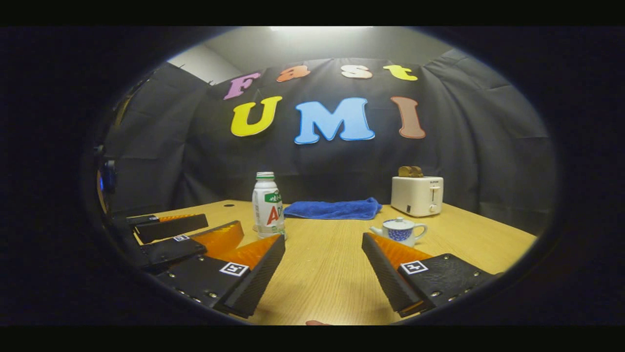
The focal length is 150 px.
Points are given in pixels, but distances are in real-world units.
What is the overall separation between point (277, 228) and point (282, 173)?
1.527 feet

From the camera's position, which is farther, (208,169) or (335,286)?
(208,169)

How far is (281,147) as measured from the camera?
71.1cm

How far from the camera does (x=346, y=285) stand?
0.520 feet

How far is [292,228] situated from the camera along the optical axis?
1.294 ft

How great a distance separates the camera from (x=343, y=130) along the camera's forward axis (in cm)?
61.6

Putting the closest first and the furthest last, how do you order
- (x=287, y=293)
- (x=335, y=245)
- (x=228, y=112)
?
(x=287, y=293), (x=335, y=245), (x=228, y=112)

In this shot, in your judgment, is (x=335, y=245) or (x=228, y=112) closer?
(x=335, y=245)

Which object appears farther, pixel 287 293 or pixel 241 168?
pixel 241 168

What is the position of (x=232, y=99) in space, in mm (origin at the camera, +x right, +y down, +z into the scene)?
(-534, -661, 669)

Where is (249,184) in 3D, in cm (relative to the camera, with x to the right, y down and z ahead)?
(-36.2, -2.1, 79.3)

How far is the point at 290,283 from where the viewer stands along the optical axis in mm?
166

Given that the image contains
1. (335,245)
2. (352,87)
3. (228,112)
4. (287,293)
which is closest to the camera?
(287,293)

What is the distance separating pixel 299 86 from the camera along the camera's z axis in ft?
2.01

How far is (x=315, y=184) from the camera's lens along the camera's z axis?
69.1 cm

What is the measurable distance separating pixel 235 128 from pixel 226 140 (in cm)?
9.9

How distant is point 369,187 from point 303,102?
574 mm

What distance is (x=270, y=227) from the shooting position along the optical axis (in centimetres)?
30.3

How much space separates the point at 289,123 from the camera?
26.66 inches

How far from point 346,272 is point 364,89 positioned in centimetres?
80.8

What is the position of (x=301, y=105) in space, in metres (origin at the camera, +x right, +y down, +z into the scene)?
(-0.061, -0.471, 0.636)

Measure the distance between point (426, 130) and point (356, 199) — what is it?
21.58 inches

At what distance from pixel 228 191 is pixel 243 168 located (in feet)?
0.68
